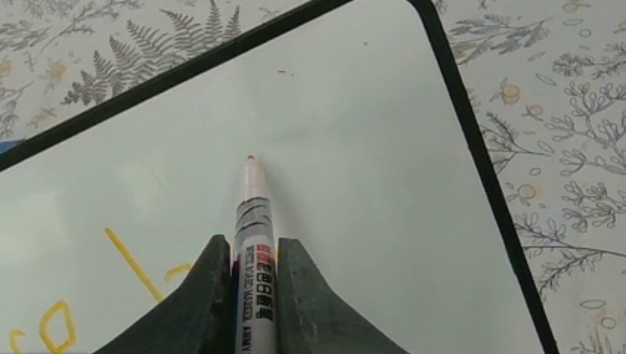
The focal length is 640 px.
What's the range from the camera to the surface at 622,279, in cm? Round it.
34 cm
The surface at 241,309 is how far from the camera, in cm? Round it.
12 cm
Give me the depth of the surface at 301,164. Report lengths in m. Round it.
0.23 m
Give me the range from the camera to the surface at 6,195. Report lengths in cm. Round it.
22 cm
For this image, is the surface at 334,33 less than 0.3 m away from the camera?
Yes
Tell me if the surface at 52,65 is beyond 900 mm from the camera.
No
